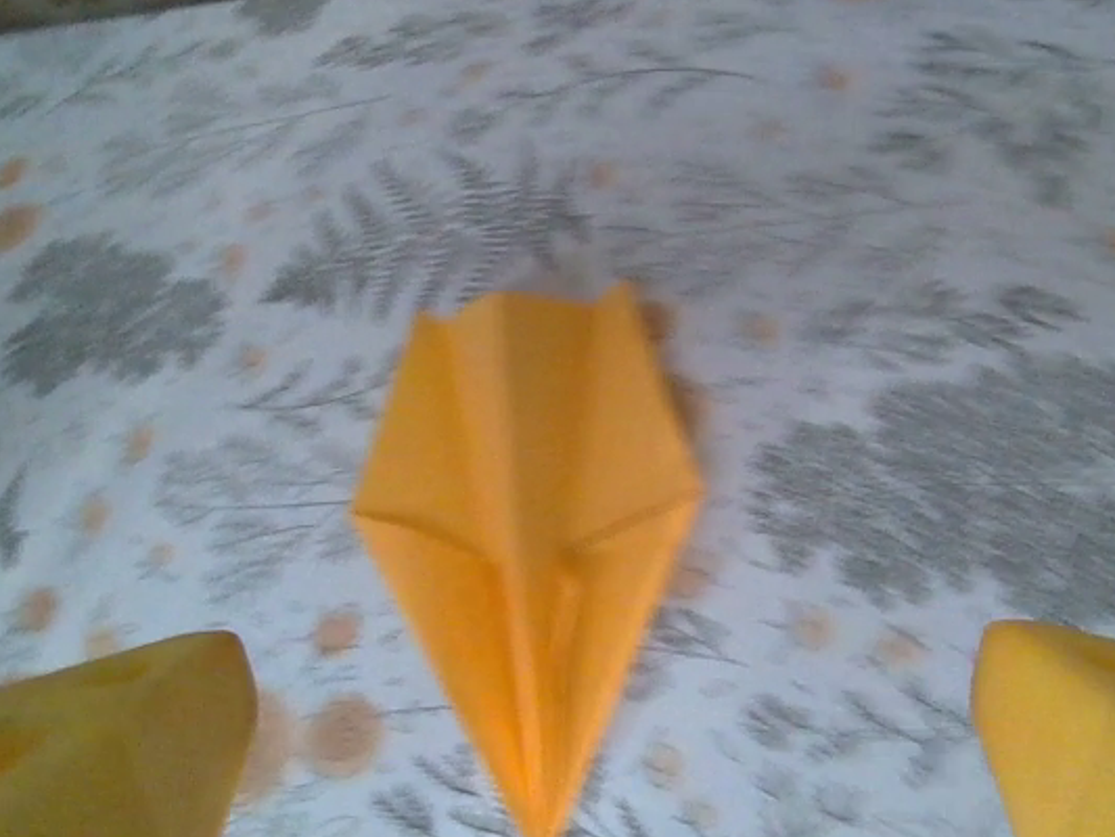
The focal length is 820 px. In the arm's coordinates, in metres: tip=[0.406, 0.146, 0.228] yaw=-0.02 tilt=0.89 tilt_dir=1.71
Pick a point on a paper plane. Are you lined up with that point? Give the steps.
Paper plane: at (532, 484)
Spot straight below the gripper: (727, 713)
Error right in the picture ≈ -0.061 m
Error up in the picture ≈ 0.077 m
Picture right, in the arm's axes = (cos(yaw), sin(yaw)) = (cos(-0.02), sin(-0.02)) = (1.000, -0.020)
Picture up, in the arm's axes = (-sin(yaw), cos(yaw)) = (0.020, 1.000)
Move = error right * picture right + error up * picture up = -0.061 * (1.000, -0.020) + 0.077 * (0.020, 1.000) = (-0.059, 0.078) m
Goal = tip + move = (0.406, 0.146) + (-0.059, 0.078) = (0.347, 0.224) m
Length of the move = sqrt((-0.059)^2 + 0.078^2) = 0.098 m
Lined up (within 0.02 m)? 0.098 >= 0.02, so no
